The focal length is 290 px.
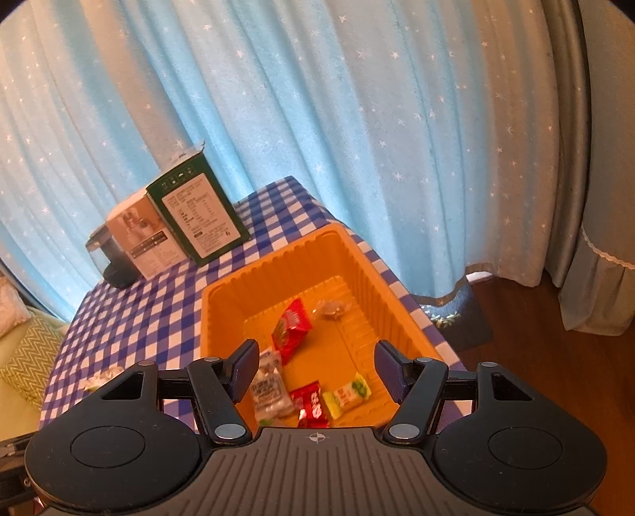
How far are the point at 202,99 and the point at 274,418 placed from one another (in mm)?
812

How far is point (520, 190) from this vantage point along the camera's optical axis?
845 millimetres

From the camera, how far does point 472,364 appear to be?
963 mm

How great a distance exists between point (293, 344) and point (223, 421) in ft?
0.91

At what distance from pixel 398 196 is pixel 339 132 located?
0.27 metres

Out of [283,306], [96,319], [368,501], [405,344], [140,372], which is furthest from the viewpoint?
[96,319]

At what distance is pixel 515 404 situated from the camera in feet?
0.19

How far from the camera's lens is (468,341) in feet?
3.38

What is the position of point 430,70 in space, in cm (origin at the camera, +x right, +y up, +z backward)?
(31.0, 55.2, -62.3)

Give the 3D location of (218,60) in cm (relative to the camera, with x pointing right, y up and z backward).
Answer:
(-24.5, 53.3, -57.1)

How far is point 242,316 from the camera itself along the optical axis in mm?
413

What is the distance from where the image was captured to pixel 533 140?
68.7cm

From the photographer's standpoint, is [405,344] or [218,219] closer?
[405,344]

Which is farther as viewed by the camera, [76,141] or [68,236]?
[68,236]

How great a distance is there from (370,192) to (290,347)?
0.67m

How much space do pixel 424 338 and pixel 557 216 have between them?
3.514 ft

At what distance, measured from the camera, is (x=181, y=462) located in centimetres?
4.4

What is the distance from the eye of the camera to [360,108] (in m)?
0.70

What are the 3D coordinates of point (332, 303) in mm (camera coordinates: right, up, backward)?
(21, -36, -369)

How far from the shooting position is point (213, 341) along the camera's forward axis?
327 millimetres

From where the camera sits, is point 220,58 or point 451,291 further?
point 451,291

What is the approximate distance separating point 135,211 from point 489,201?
3.650 ft

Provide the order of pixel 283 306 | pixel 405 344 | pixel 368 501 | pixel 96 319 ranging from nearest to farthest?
pixel 368 501 → pixel 405 344 → pixel 283 306 → pixel 96 319
